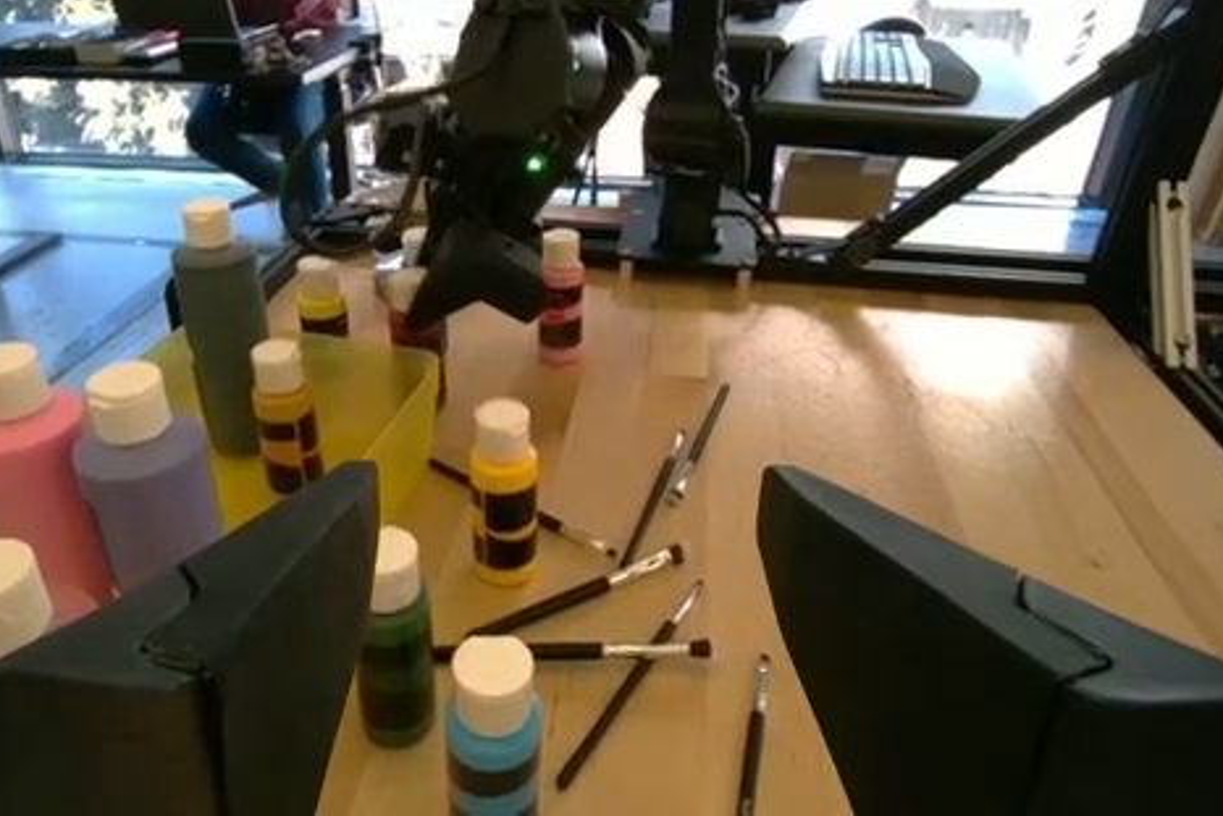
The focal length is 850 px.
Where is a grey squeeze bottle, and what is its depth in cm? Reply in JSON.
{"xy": [213, 263], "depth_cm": 49.0}
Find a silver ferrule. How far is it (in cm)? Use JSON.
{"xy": [657, 562], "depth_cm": 45.8}
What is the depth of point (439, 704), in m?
0.39
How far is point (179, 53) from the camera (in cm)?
206.2
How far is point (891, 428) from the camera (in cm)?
57.2
